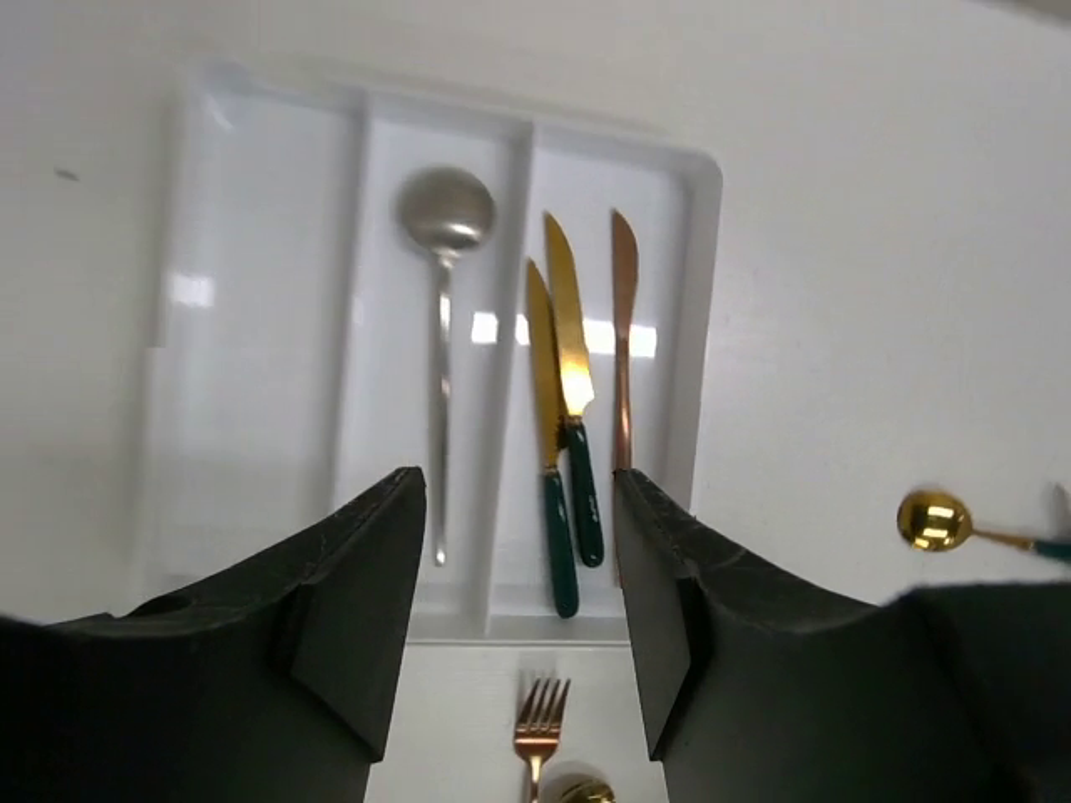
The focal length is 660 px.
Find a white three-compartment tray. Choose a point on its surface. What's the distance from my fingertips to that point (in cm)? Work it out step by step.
Where the fingertips would meet: pixel (514, 482), depth: about 14.9 cm
White three-compartment tray: pixel (292, 397), depth: about 33.5 cm
Ahead = object depth - fingertip depth = 33.5 - 14.9 = 18.6 cm
Right of the fingertips: about -12.1 cm
Down from the fingertips: about -2.3 cm
Straight-line distance = sqrt(ahead^2 + right^2 + down^2) = sqrt(18.6^2 + (-12.1)^2 + (-2.3)^2) = 22.3 cm
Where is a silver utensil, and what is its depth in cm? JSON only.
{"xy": [444, 204], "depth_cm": 33.5}
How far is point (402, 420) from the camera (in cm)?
34.7
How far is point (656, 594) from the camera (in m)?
0.10
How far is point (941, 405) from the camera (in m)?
0.43
